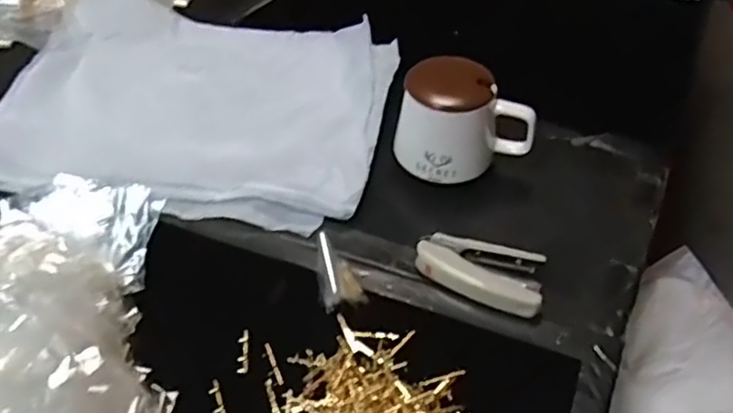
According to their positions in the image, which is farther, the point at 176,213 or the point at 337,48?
the point at 337,48

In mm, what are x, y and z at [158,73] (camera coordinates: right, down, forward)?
(-211, -134, 652)

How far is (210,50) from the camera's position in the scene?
2.255ft

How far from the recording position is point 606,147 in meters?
0.612

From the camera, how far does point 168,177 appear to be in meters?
0.560

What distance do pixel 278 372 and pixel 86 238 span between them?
0.603 feet

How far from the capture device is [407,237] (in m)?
0.537

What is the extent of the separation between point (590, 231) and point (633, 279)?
61 millimetres

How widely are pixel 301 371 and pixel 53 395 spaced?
155 millimetres

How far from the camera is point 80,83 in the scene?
2.039 ft

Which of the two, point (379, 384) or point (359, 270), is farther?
point (359, 270)

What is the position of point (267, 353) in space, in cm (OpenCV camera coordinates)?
(-7.1, 10.6, 45.8)

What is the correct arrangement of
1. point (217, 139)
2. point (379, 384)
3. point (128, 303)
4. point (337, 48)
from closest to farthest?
point (379, 384)
point (128, 303)
point (217, 139)
point (337, 48)

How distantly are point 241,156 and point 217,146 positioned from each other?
0.091ft

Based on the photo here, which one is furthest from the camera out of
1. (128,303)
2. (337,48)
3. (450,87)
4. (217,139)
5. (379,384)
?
(337,48)

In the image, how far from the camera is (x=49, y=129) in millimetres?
582

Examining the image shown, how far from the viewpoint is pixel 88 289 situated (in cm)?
47.1

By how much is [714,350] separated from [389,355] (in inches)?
12.98

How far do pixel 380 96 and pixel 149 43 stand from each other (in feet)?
0.845

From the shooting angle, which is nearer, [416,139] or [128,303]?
[128,303]

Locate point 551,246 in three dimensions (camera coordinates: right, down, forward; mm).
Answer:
(155, 34, 534)

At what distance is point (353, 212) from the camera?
1.771 feet

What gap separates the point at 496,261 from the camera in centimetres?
50.8
